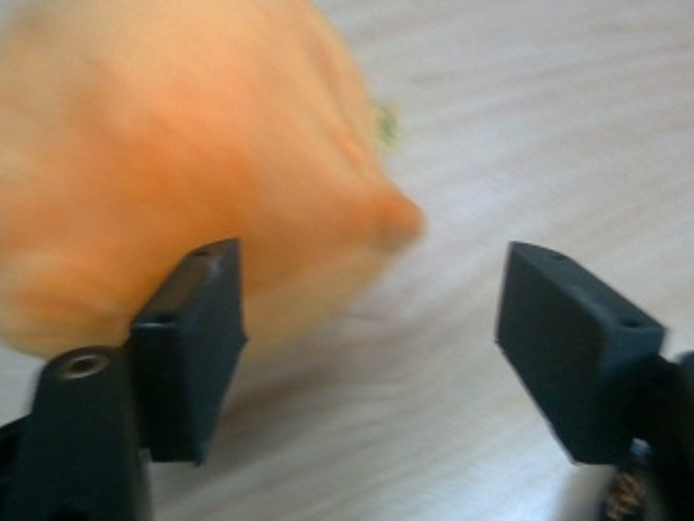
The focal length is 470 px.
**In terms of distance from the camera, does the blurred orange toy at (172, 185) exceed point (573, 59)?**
no

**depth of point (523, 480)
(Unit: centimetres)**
17 centimetres

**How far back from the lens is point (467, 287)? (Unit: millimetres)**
199 millimetres

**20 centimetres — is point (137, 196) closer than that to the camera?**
yes

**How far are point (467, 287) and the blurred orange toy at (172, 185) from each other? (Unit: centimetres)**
13 centimetres

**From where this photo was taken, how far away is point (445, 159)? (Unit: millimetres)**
226 millimetres

